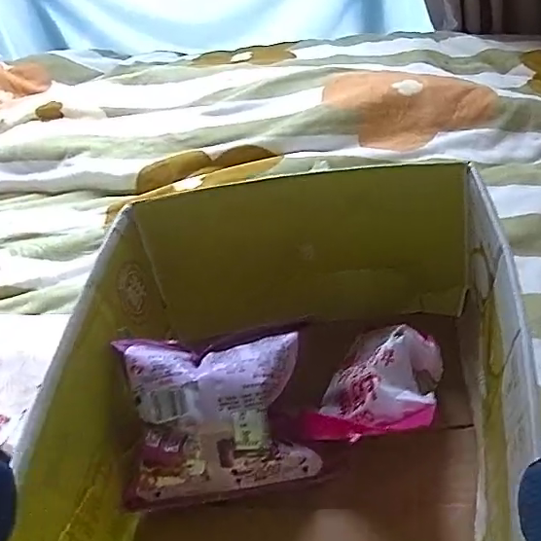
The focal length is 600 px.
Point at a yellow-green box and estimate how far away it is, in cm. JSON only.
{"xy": [88, 504], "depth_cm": 31.8}
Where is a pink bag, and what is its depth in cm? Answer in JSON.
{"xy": [375, 382], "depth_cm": 32.7}
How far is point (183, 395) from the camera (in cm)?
32.4
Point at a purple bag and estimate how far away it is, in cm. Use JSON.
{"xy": [214, 417], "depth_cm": 31.8}
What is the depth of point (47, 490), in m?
0.29
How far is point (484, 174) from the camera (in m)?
0.80
